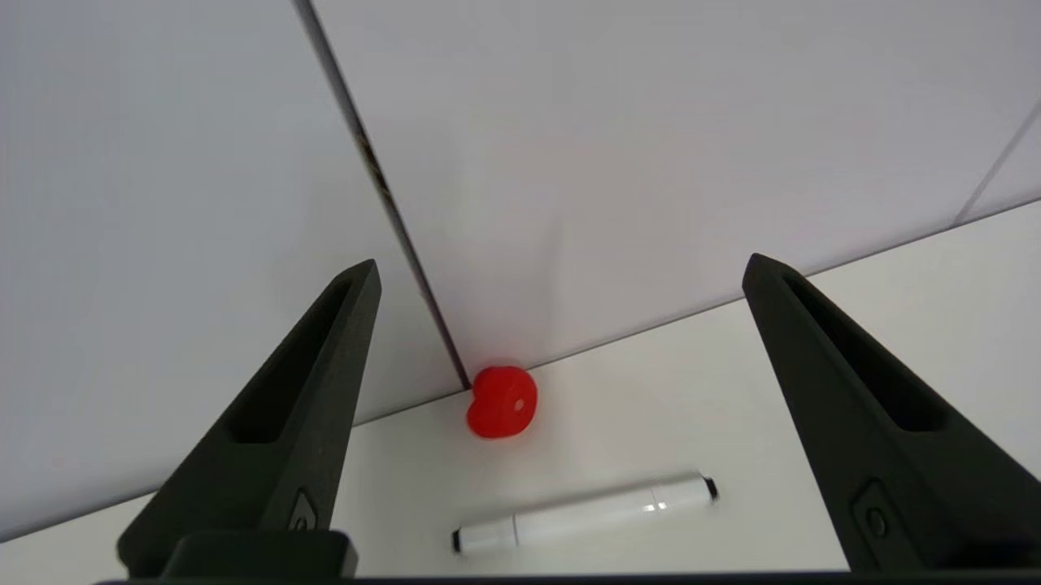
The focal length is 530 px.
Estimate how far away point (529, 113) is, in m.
0.236
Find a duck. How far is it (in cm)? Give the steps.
Pixel: (503, 400)
Endpoints: (496, 439), (511, 365)
Span in the image = sqrt((511 - 496)^2 + (439 - 365)^2) = 76 px
True span ≈ 5.0 cm
Depth = focal length * true span / span in the image = 530 * 5.0 / 76 = 34.9 cm
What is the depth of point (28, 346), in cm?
25.7
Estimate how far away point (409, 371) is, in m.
0.348
